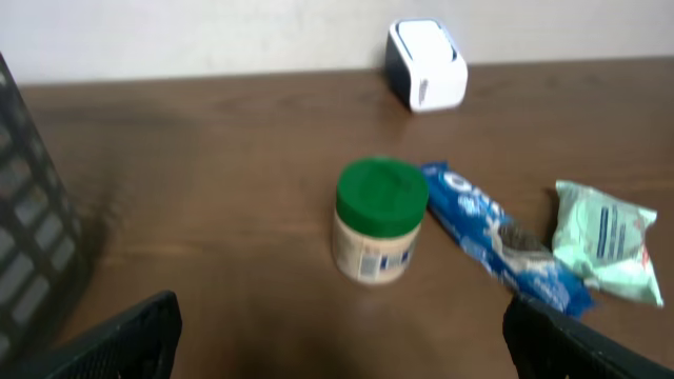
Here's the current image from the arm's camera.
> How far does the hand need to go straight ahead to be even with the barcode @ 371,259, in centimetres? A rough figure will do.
13
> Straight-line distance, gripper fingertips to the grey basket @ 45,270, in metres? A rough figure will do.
0.22
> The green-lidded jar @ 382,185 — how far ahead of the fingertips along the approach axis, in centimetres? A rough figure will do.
15
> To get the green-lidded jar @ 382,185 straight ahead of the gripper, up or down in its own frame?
down
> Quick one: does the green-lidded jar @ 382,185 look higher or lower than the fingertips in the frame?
Higher
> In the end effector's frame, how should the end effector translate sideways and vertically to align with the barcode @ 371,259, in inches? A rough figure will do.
1 right and 3 down
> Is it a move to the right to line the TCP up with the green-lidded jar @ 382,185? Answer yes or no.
Yes
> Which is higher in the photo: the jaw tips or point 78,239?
Point 78,239
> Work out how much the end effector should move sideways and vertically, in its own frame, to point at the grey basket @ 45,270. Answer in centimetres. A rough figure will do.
18 left and 7 down
